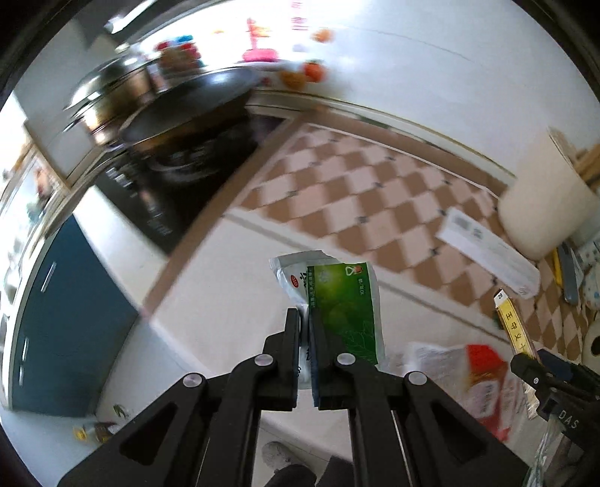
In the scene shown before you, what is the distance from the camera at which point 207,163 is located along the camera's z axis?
0.419 meters

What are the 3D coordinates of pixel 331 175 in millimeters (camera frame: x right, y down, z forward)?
(56, -138, 398)

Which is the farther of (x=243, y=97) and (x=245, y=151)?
(x=245, y=151)

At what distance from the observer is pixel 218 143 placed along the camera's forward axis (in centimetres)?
40.1

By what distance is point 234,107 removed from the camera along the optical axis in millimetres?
338

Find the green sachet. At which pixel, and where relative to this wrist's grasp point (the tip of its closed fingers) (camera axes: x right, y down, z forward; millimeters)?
(343, 304), offset (25, -5, -5)

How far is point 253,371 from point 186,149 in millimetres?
429

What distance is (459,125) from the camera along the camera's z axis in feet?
1.077

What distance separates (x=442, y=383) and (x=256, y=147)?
540 millimetres

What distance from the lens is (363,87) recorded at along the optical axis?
38.5 centimetres

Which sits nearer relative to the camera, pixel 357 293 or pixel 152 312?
pixel 357 293

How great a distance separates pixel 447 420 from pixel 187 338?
0.326 m

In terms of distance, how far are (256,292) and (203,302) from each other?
0.083 metres

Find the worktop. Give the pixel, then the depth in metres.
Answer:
[233, 299], 0.307 metres

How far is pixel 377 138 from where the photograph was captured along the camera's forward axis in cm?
43.6

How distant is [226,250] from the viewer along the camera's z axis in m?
0.344

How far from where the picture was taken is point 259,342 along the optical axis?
0.913 ft

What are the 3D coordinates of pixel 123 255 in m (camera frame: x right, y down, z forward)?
(-0.359, 0.007, 0.363)

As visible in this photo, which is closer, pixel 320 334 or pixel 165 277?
pixel 320 334
